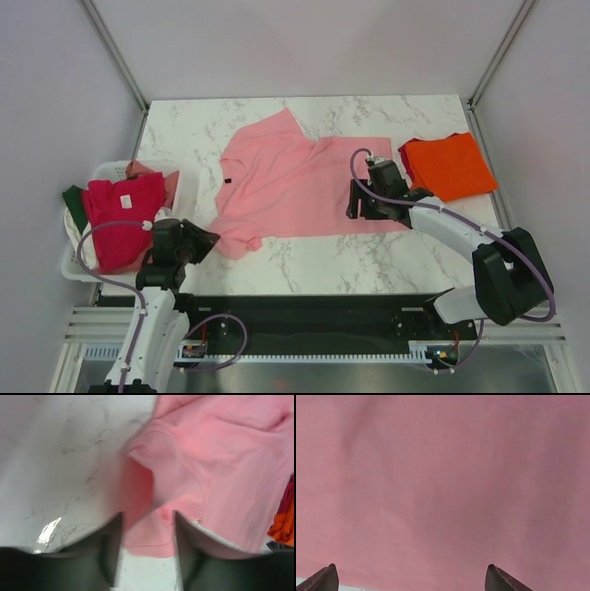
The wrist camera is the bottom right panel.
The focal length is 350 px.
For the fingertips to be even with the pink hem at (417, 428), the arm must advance 3.1 in.
